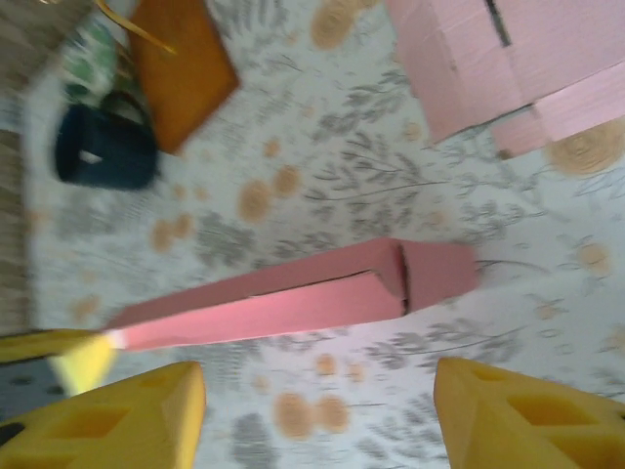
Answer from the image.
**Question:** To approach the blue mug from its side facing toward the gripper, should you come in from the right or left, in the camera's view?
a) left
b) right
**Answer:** b)

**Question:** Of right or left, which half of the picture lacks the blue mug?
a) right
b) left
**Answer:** a)

